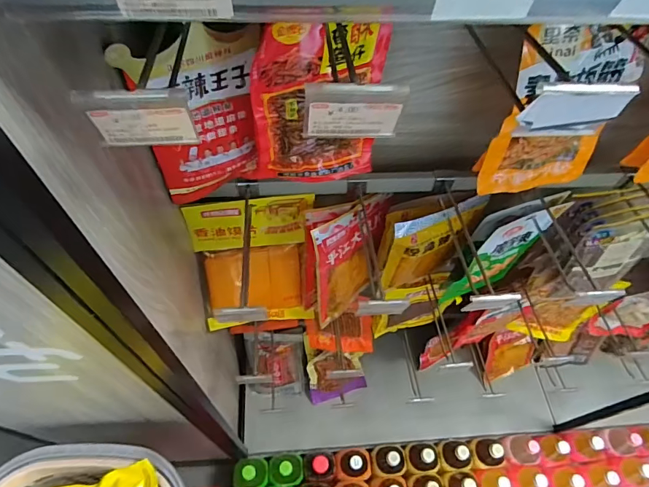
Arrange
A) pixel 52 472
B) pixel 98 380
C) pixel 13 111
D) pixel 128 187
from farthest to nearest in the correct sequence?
pixel 52 472 > pixel 98 380 > pixel 128 187 > pixel 13 111

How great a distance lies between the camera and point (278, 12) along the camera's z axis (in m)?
0.22

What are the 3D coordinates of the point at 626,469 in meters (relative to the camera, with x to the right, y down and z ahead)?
(0.865, 0.646, 1.202)

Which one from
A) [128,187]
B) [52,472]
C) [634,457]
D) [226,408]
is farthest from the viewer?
[634,457]

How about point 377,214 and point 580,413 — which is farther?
point 580,413

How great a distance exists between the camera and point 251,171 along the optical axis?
590 mm

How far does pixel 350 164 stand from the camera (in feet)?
1.89

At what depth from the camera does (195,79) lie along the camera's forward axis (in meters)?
0.45

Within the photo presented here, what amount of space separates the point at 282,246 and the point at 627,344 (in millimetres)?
1054

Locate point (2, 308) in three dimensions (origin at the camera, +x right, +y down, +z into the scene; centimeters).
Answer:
(-24.7, 5.0, 32.2)

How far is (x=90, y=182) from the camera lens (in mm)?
344

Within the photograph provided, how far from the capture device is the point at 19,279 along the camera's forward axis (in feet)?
0.91

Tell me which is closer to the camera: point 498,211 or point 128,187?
point 128,187

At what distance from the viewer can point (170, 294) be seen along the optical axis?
0.57 meters

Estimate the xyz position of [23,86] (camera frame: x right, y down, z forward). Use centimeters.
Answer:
(-18.8, -9.8, 26.3)

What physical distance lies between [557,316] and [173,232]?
96.5cm

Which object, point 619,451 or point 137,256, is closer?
point 137,256

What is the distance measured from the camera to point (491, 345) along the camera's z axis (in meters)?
1.22

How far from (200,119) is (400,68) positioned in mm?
276

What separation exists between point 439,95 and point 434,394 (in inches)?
37.37

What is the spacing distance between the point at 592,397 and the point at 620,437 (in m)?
0.14

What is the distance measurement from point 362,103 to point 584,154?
0.47 metres

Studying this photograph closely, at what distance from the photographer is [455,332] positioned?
103.3 centimetres
